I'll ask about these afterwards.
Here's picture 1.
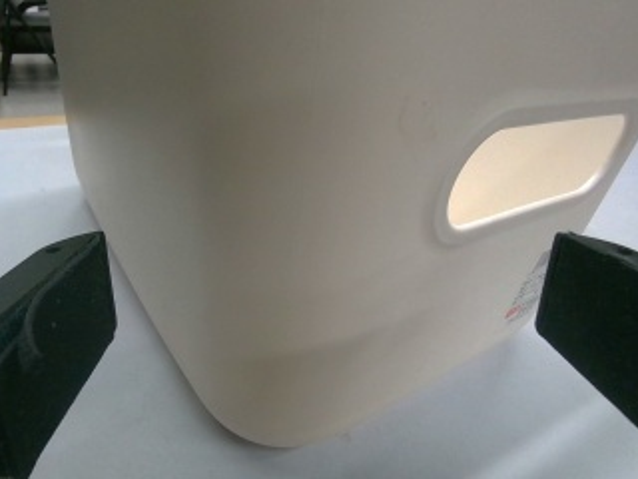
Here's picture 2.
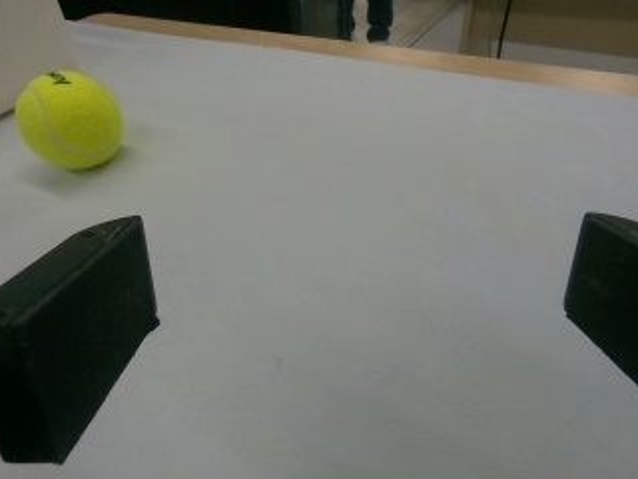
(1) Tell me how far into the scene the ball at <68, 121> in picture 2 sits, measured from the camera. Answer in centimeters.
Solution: 28.4cm from the camera.
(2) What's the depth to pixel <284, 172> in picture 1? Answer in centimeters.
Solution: Depth: 9.1cm.
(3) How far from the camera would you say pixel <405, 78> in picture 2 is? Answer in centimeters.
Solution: Close to 40.6cm.
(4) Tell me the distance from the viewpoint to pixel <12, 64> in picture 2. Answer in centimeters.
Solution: About 38.5cm from the camera.
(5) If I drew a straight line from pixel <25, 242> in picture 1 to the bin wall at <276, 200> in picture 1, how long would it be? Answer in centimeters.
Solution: Around 22.6cm, point to point.
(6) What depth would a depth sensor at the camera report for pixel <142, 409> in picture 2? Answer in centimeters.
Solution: Its depth is about 18.2cm.
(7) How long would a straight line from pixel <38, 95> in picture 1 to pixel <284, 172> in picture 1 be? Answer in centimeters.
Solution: Approximately 270.7cm.
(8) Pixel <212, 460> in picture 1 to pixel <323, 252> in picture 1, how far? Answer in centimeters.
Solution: Straight line: 10.2cm.
